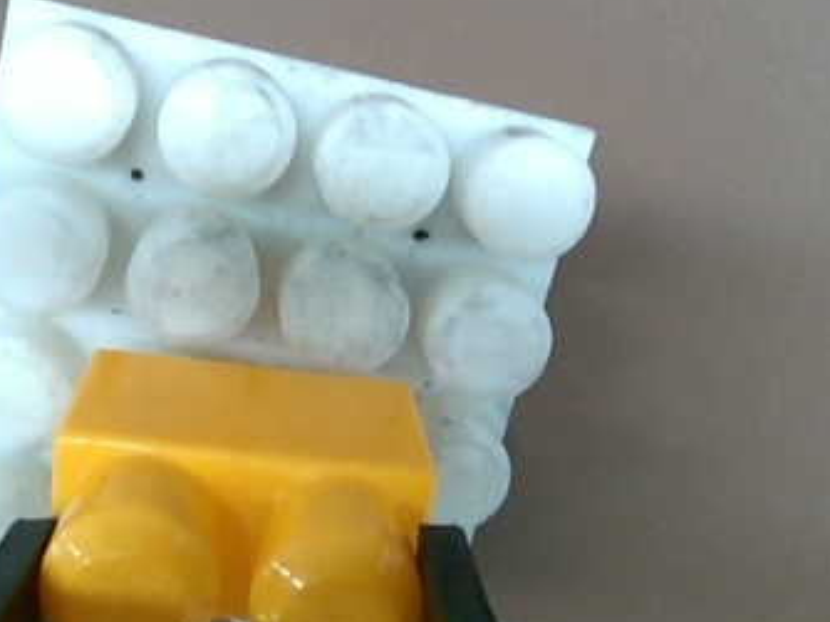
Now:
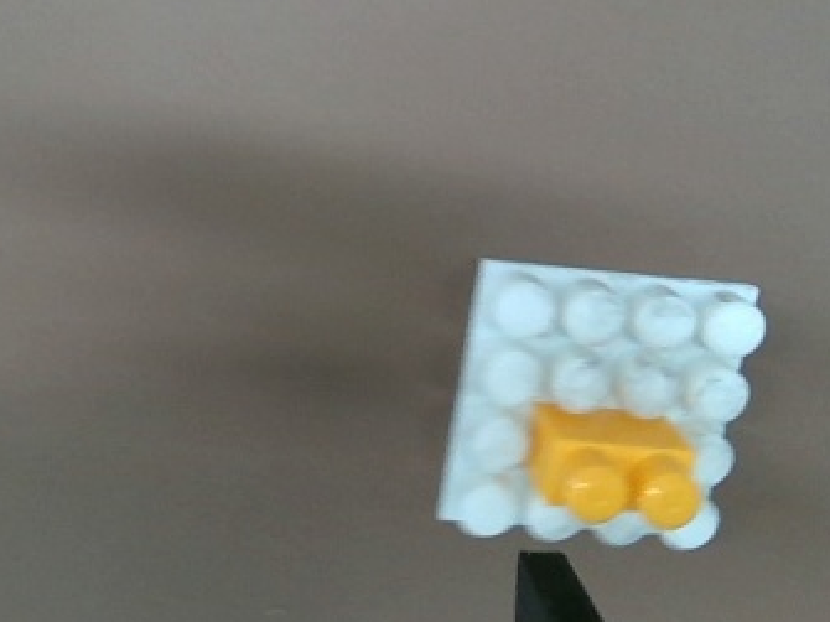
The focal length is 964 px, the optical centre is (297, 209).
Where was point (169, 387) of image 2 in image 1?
out of view
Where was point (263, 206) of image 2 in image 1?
out of view
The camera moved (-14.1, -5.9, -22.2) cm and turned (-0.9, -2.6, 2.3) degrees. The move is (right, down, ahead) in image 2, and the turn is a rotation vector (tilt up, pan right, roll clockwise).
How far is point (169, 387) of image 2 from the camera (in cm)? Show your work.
Match in image 1: out of view, so can't triangulate
Depth by eye ≈ 43.0 cm
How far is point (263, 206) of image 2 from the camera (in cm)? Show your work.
Match in image 1: out of view, so can't triangulate
Depth by eye ≈ 41.2 cm
